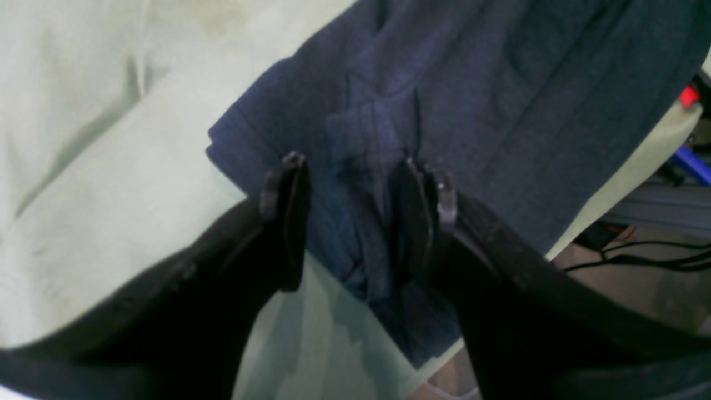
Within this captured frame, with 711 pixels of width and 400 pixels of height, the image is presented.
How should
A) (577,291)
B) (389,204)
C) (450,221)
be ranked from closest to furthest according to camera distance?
(577,291), (450,221), (389,204)

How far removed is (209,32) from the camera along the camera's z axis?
0.512ft

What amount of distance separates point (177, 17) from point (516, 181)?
197 mm

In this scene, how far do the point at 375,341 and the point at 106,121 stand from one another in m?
0.19

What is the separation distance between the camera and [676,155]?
0.673 feet

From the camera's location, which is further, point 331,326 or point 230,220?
point 331,326

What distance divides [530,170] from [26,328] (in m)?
0.29

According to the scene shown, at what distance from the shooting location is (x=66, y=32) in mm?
152

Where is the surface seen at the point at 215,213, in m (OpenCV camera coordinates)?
(-0.079, 0.005, 0.163)

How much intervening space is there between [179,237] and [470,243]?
0.15 m

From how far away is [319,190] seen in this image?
15.3 centimetres

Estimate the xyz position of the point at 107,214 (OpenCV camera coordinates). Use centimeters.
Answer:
(-13.7, 0.6, 16.1)

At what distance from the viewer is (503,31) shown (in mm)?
158

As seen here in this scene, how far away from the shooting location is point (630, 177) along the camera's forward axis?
17.8 centimetres

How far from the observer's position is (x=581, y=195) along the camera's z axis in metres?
0.17

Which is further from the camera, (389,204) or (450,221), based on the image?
(389,204)

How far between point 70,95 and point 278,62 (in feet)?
0.37

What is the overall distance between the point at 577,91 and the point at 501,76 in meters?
0.04

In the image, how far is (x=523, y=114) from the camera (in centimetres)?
16.5

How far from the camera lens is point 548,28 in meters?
0.16

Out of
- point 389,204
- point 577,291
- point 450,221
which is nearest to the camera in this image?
point 577,291

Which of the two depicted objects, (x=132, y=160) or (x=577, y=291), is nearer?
(x=577, y=291)

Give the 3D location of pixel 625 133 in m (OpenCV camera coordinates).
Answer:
(0.146, -0.039, 0.166)
